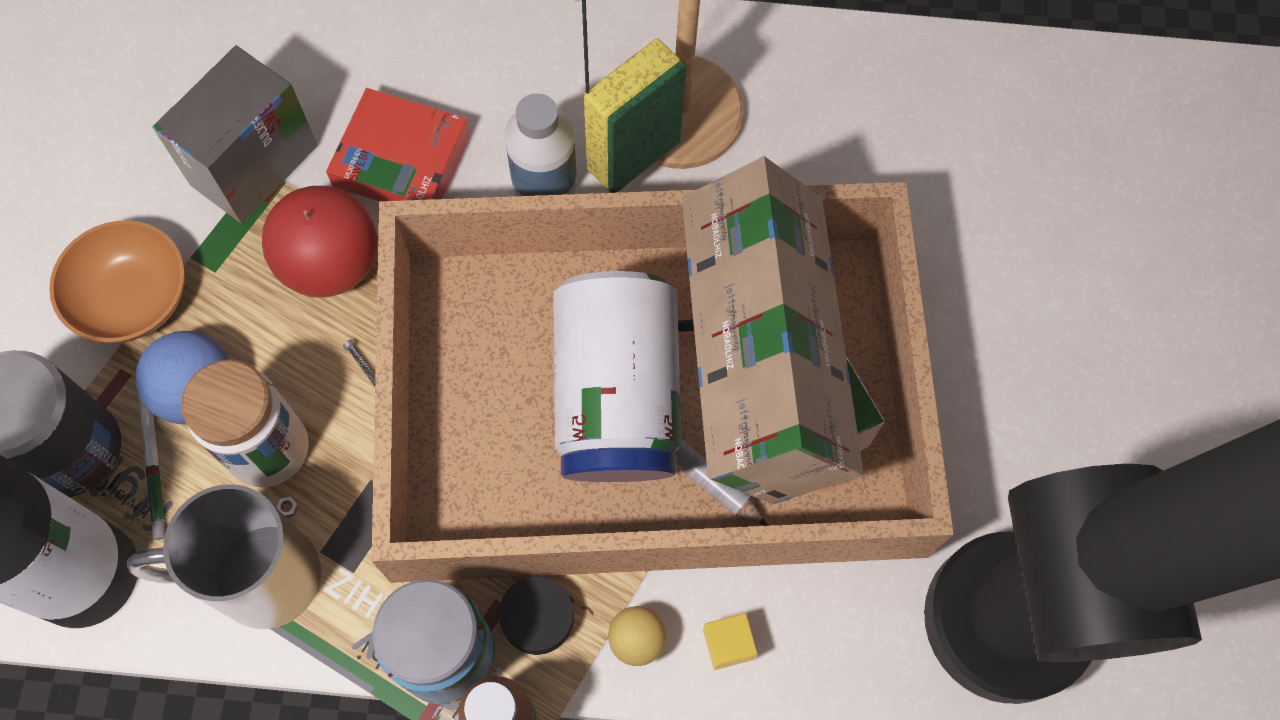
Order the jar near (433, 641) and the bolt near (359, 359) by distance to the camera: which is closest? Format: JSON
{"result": "jar"}
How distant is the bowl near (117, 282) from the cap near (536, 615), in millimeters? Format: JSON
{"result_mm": 411}
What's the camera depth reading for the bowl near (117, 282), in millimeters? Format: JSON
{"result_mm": 987}
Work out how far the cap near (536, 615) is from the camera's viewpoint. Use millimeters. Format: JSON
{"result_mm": 888}
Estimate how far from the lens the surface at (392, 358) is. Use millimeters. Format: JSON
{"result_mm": 893}
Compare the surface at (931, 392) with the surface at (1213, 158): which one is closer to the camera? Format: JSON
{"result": "surface at (931, 392)"}
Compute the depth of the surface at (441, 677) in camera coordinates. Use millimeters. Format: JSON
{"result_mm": 790}
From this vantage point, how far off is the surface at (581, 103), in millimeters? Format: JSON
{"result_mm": 1054}
